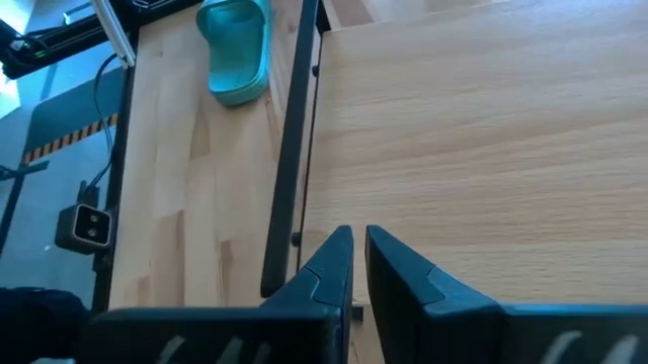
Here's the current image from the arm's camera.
the green slide @ (234, 46) range from camera: 491 millimetres
farther of the surface at (400, 58) and the surface at (90, 268): the surface at (90, 268)
farthest of the surface at (472, 84) and the surface at (238, 265): the surface at (238, 265)
the surface at (238, 265) to the green slide @ (234, 46) dist: 330 millimetres
closer: the surface at (132, 268) or the surface at (155, 133): the surface at (132, 268)
depth reading for the surface at (152, 303): 348 millimetres
